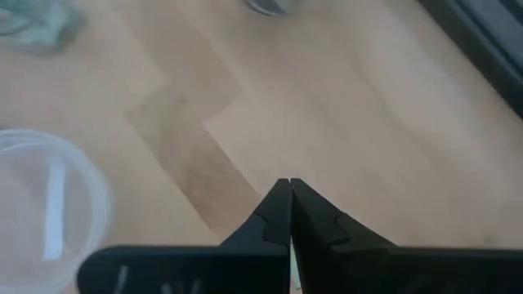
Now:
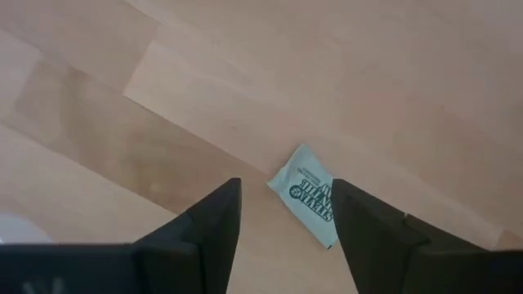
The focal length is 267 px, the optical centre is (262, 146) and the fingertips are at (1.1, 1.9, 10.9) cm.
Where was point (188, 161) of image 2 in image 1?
[223, 182]
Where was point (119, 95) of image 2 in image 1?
[200, 125]
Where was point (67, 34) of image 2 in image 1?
[188, 77]
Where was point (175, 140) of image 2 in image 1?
[221, 165]
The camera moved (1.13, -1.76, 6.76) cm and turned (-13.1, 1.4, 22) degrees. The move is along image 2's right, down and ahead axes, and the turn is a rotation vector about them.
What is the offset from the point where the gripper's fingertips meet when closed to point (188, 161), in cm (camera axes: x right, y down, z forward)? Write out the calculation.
Same point in image 1: (223, 182)
Lens distortion: small
Without the rotation = (223, 182) rotated by (13.1, -1.4, -22) degrees = (222, 135)
Parallax in x = 222 - 188 = 34 px
Pixels from centre = 222 - 262 = -40 px
Depth = (focal length * move right - pixels from centre * move ahead) / parallax = (267 * 1.13 - (-40) * 6.76) / 34 = (301.71 - (-270.4)) / 34 = 572.11 / 34 = 16.8 cm
Right of the camera = (x - centre x) * depth / focal length = (188 - 262) * 16.8 / 267 = -4.7 cm
Down from the camera = (y - centre y) * depth / focal length = (161 - 146) * 16.8 / 267 = 0.9 cm
Offset = (right, down, depth) - fingertips = (-4.7, 0.9, 16.8) - (1.1, 1.9, 10.9) = (-5.8, -1.0, 5.9) cm
Between the fingers? no
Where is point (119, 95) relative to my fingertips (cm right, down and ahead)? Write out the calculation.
Same point in image 1: (200, 125)
Lens distortion: small
Without the rotation = (200, 125) rotated by (13.1, -1.4, -22) degrees = (176, 90)
Parallax in x = 176 - 119 = 57 px
Pixels from centre = 176 - 262 = -86 px
Depth = (focal length * move right - pixels from centre * move ahead) / parallax = (267 * 1.13 - (-86) * 6.76) / 57 = (301.71 - (-581.36)) / 57 = 883.07 / 57 = 15.5 cm
Right of the camera = (x - centre x) * depth / focal length = (119 - 262) * 15.5 / 267 = -8.3 cm
Down from the camera = (y - centre y) * depth / focal length = (95 - 146) * 15.5 / 267 = -3.0 cm
Offset = (right, down, depth) - fingertips = (-8.3, -3.0, 15.5) - (1.1, 1.9, 10.9) = (-9.4, -4.9, 4.6) cm
Between the fingers? no
